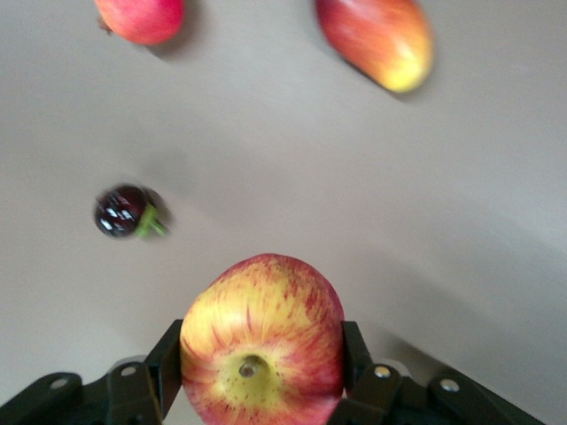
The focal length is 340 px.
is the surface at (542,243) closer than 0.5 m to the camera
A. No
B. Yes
B.
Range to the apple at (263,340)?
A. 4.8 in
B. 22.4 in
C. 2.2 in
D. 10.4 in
A.
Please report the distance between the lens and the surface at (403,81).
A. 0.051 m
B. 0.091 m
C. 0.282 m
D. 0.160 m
C.
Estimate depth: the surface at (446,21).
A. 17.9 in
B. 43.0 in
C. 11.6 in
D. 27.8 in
C.
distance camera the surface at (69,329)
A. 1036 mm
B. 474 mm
B.
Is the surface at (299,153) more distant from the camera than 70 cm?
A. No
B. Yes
A.
